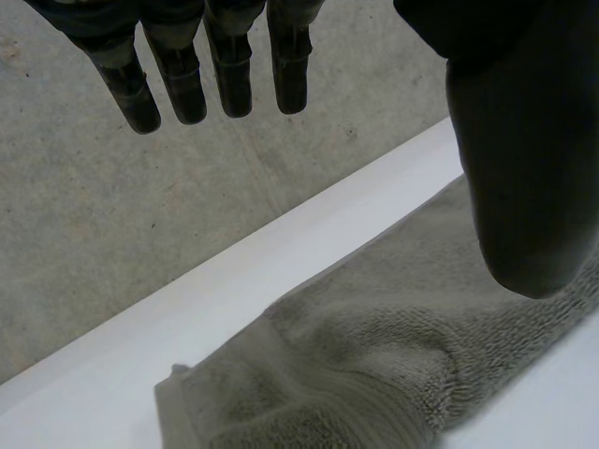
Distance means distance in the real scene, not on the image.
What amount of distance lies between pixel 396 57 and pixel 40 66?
64.6 cm

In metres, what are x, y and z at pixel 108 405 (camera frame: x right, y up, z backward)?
(-0.194, -0.179, -0.367)

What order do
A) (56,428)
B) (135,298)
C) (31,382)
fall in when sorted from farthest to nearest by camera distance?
(135,298), (31,382), (56,428)

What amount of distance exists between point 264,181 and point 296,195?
0.231ft

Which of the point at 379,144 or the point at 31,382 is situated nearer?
the point at 31,382

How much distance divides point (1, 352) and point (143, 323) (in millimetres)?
235

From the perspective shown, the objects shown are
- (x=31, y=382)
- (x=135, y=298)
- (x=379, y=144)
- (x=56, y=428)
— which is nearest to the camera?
(x=56, y=428)

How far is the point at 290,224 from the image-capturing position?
636 millimetres

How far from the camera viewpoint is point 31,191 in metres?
0.54

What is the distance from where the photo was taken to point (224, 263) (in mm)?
603

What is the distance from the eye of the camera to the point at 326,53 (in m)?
0.71

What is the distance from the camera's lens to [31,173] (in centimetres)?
54.1

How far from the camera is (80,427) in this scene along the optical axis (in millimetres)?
353

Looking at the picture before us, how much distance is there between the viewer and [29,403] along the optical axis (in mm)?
448

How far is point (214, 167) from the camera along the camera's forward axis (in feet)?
2.13

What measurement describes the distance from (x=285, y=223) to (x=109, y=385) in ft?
1.20

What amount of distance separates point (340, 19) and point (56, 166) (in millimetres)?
571

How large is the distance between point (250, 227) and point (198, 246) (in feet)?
0.33

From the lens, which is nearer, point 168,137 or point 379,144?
point 168,137

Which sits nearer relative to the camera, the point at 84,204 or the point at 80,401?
the point at 80,401

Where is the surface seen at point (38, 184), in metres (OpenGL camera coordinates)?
(-0.392, 0.064, -0.546)

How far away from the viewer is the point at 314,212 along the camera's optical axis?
0.64m

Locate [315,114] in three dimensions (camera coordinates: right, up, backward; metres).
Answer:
(0.030, 0.221, -0.717)
